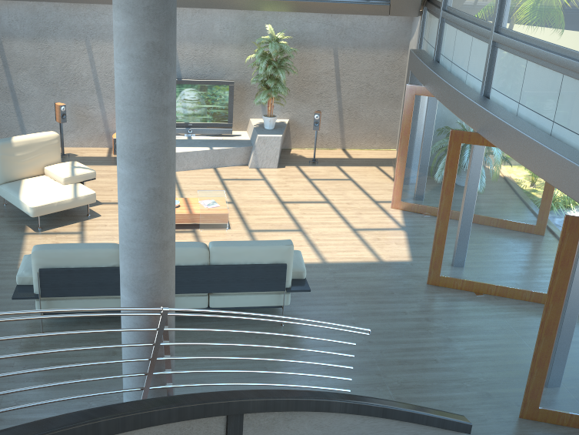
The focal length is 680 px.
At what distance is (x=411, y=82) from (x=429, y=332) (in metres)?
5.12

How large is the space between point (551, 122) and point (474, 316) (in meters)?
2.42

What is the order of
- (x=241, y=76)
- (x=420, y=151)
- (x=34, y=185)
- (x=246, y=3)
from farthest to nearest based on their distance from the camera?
(x=241, y=76) → (x=246, y=3) → (x=420, y=151) → (x=34, y=185)

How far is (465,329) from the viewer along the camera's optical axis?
24.9ft

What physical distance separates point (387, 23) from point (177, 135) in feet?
14.7

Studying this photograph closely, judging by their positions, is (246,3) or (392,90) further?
(392,90)

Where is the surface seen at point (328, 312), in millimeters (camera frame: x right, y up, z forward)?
(439, -1071, 7719)

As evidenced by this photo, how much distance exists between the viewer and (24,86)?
39.6ft

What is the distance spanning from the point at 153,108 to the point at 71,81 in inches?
347

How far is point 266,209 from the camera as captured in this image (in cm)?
1045

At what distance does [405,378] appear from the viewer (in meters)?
6.68

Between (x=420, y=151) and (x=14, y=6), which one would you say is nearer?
(x=420, y=151)

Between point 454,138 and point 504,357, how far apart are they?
246cm

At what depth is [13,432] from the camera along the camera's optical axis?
2.23 m

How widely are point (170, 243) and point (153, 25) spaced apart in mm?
1451

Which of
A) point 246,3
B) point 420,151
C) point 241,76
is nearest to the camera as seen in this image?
point 420,151

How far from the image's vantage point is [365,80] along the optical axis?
13.2m

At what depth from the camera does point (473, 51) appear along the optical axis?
8.67 metres

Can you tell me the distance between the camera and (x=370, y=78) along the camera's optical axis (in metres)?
13.2

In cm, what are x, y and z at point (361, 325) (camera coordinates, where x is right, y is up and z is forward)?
(79, -118, 752)

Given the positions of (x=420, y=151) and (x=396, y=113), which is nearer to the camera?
(x=420, y=151)

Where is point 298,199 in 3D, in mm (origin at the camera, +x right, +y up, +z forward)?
(146, 284, 10909)

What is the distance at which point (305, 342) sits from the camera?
714 centimetres
